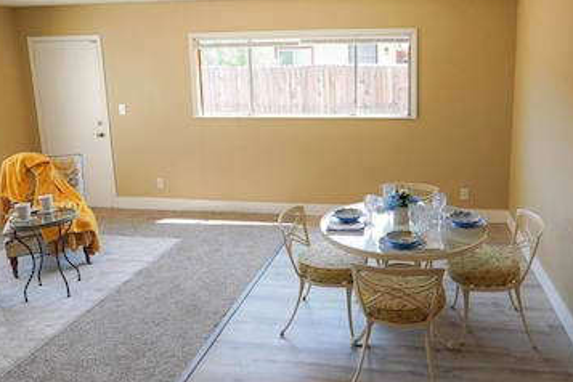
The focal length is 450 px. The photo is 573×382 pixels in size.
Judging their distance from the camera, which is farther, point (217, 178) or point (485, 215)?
point (217, 178)

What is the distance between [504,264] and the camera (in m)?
2.68

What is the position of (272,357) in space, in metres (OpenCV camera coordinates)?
(-0.06, 0.97, 2.80)

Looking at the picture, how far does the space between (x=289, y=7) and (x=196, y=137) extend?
6.05 ft

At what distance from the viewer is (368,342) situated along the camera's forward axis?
2.70 meters

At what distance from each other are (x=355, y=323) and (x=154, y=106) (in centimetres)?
361

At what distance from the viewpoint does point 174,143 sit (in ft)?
18.2

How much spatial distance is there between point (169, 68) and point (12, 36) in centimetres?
191

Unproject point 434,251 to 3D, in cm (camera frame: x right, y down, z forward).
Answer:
(80, 32, 239)

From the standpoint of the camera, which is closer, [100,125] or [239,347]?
[239,347]

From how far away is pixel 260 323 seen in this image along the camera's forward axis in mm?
3169

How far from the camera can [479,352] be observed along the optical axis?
263cm

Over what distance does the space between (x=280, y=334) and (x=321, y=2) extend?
3.31 metres

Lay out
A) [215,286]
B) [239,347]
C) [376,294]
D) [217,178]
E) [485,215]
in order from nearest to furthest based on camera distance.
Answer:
[376,294], [239,347], [215,286], [485,215], [217,178]

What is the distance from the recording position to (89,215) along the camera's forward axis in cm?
430

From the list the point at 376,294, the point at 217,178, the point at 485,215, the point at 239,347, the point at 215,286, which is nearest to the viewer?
the point at 376,294

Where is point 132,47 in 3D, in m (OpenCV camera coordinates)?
(-1.72, -1.65, 5.33)

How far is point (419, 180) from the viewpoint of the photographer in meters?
4.81

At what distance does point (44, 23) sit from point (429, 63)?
443cm

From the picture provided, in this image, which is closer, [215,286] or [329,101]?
[215,286]

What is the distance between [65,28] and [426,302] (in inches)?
202

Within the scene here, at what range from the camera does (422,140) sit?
4678 mm

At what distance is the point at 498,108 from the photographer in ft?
14.3
